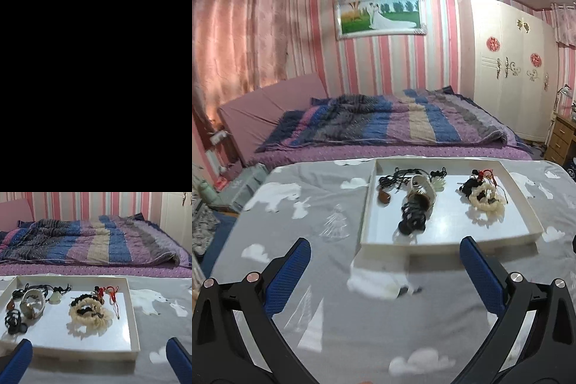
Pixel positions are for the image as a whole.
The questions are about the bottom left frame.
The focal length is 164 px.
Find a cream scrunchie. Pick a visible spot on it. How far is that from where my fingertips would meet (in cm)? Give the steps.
Where the fingertips would meet: pixel (99, 336), depth ~ 12.9 cm
Cream scrunchie: pixel (91, 316), depth ~ 34.3 cm
Ahead = object depth - fingertip depth = 34.3 - 12.9 = 21.4 cm
Right of the fingertips ~ -1.6 cm
Down from the fingertips ~ 1.8 cm
Total distance = sqrt(ahead**2 + right**2 + down**2) = sqrt(21.4**2 + (-1.6)**2 + 1.8**2) = 21.5 cm
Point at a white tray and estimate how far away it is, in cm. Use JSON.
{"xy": [133, 327], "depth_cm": 31.3}
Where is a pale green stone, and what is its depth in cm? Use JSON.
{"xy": [55, 298], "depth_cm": 40.7}
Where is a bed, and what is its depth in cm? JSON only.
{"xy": [84, 244], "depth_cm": 141.6}
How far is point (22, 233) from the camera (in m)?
1.60
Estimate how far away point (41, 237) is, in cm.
162.3
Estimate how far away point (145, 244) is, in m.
1.38
